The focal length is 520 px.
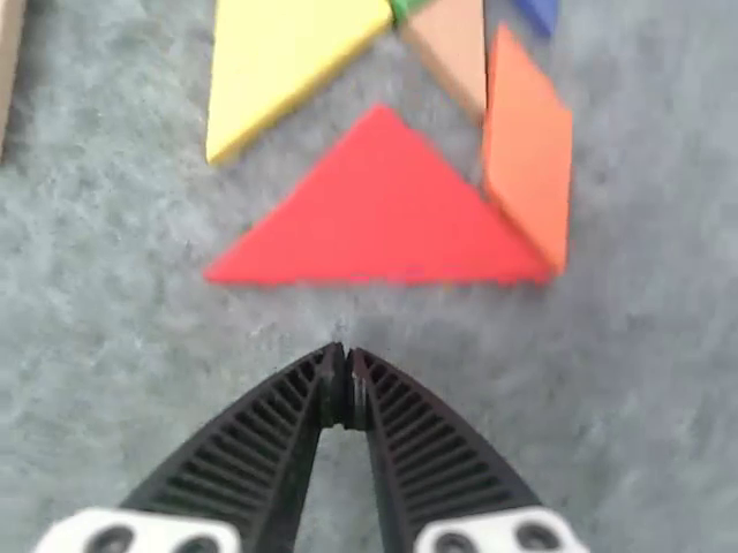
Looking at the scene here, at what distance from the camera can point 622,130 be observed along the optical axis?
0.532ft

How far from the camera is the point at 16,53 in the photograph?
5.47 inches

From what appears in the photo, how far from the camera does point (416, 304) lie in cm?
14.6

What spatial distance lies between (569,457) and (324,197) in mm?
100

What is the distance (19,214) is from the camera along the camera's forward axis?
133mm

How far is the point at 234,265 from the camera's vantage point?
13.4 cm

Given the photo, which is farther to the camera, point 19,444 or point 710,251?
point 710,251

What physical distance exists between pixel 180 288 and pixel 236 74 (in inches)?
2.30

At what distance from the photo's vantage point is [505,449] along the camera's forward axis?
14.5 centimetres

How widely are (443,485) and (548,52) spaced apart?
13.5 cm

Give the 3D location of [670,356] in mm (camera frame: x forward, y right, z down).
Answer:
(156, 87, 24)

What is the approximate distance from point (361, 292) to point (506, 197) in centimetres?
4.8

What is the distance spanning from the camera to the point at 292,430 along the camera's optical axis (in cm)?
9.7

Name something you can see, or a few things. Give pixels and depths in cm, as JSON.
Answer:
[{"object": "tan triangle", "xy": [452, 47], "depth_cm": 14.8}, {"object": "orange parallelogram", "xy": [529, 143], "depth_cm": 14.7}, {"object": "red triangle", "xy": [381, 212], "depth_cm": 14.1}]

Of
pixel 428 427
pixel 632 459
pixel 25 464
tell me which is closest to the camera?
pixel 428 427

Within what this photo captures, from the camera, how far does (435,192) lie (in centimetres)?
14.3

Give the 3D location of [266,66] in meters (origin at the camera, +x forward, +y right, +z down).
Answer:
(0.140, -0.030, -0.056)
